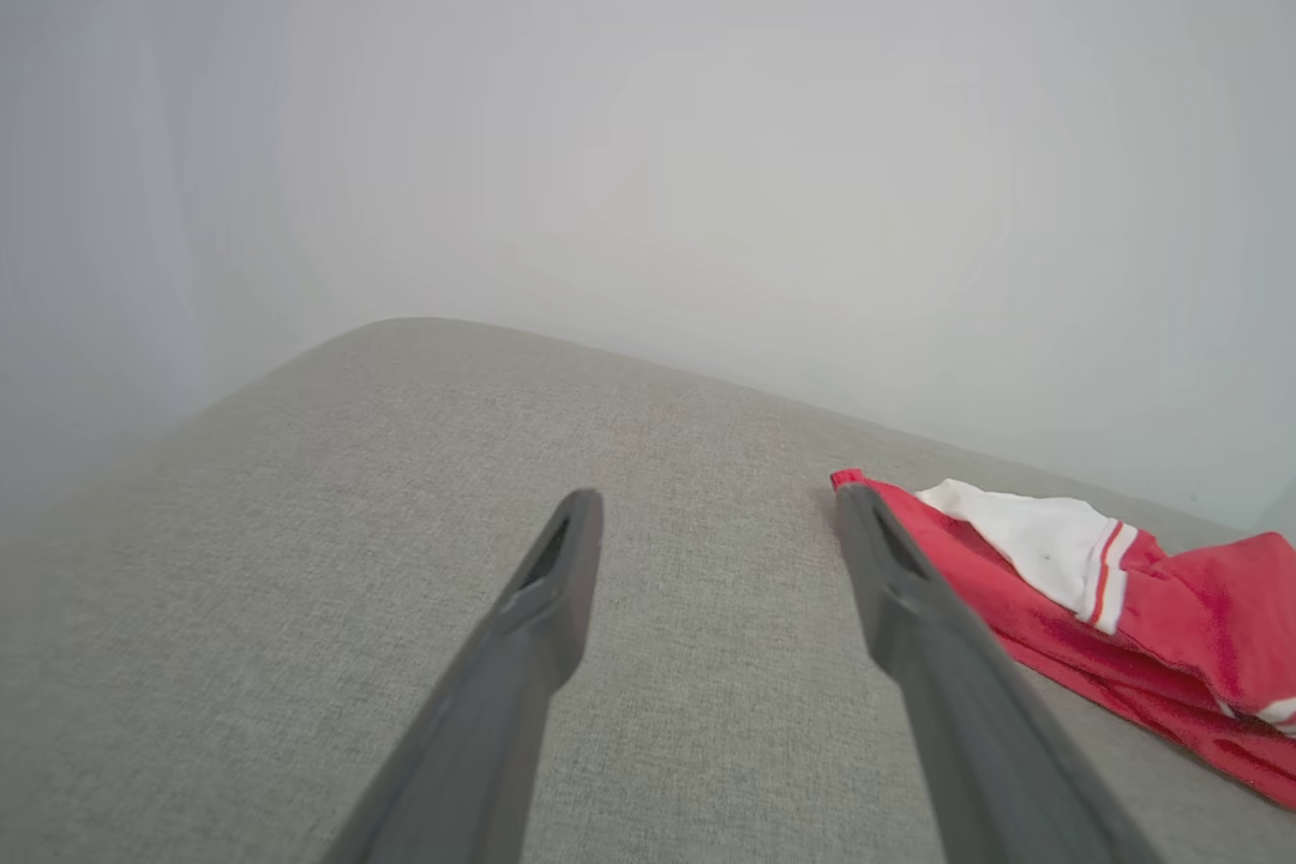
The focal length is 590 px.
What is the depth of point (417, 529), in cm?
27.5
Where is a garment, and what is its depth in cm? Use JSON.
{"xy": [1203, 637], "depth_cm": 26.2}
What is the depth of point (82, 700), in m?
0.184
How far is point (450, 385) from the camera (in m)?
0.393
